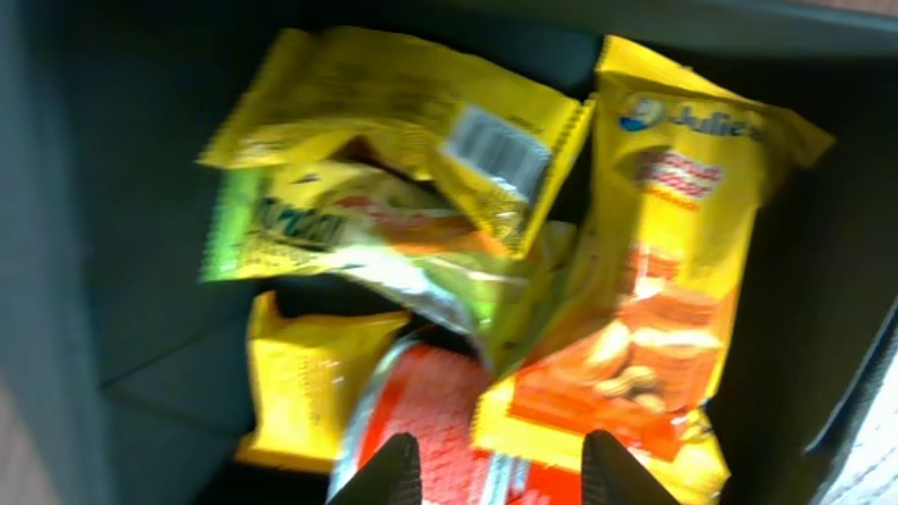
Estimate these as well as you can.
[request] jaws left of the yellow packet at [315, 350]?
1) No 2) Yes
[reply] 1
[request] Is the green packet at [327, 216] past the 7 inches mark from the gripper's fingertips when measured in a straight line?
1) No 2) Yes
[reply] 1
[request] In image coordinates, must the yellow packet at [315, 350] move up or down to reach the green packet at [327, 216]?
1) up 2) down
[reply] 1
